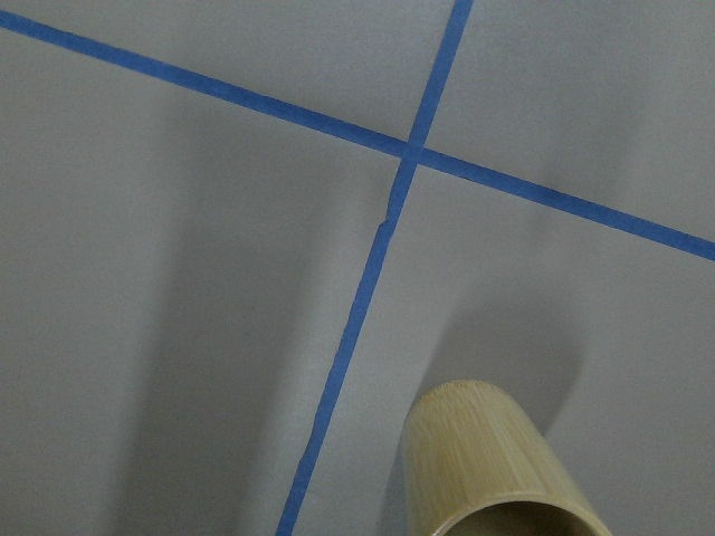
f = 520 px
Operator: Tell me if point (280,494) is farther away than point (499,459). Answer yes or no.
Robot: yes
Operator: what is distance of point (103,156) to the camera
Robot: 30.5 centimeters
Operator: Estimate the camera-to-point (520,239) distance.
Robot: 30.2 centimeters
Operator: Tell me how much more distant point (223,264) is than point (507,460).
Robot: 8.2 centimeters
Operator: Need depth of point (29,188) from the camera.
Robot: 31.0 centimeters
